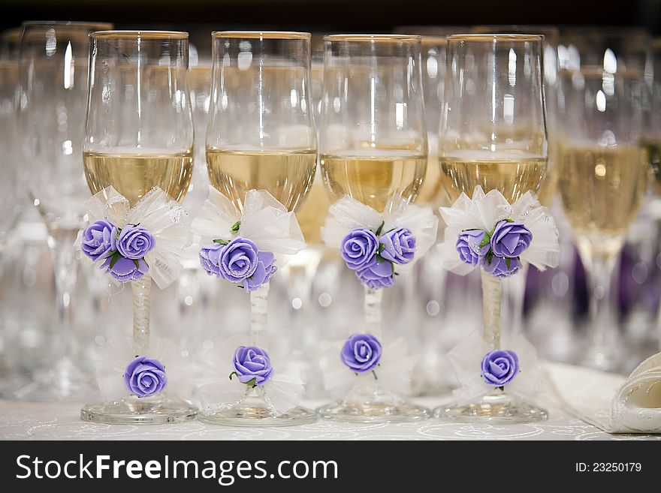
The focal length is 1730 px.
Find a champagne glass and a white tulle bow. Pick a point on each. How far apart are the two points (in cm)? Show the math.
Champagne glass: pixel (261, 154), depth ≈ 93.9 cm
White tulle bow: pixel (489, 218), depth ≈ 95.6 cm
Difference across the image ≈ 13.0 cm
Depth difference = 95.6 - 93.9 = 1.7 cm
Distance = √(difference across the image² + depth difference²) = √(13.0² + 1.7²) = 13.1 cm
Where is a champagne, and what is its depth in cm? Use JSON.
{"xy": [600, 193], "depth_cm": 116.0}
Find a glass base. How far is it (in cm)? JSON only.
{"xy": [256, 414], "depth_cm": 95.3}
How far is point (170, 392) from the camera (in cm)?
97.8
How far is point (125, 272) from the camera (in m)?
0.945
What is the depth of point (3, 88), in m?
1.212
